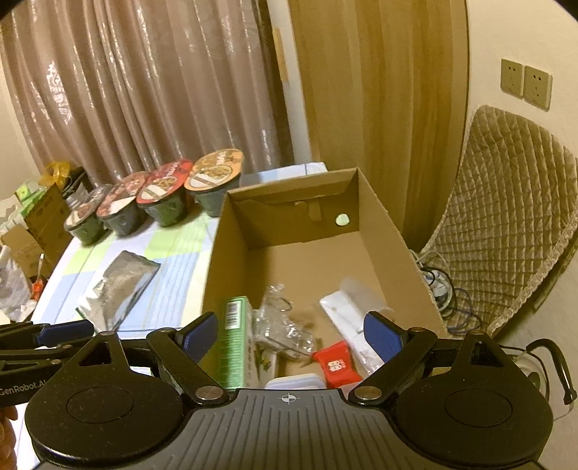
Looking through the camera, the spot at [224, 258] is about 34 cm away.
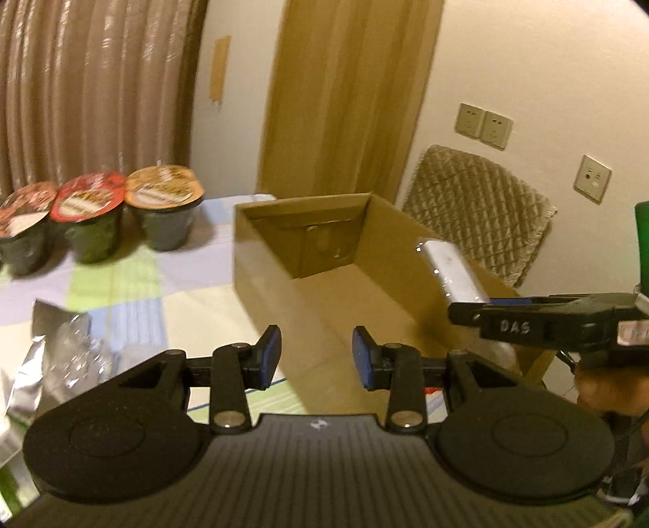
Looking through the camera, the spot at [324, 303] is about 41 cm away.
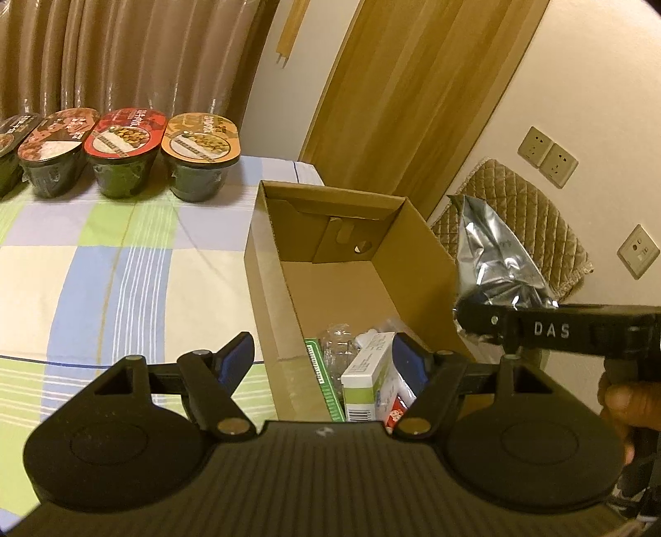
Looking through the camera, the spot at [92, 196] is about 39 cm away.
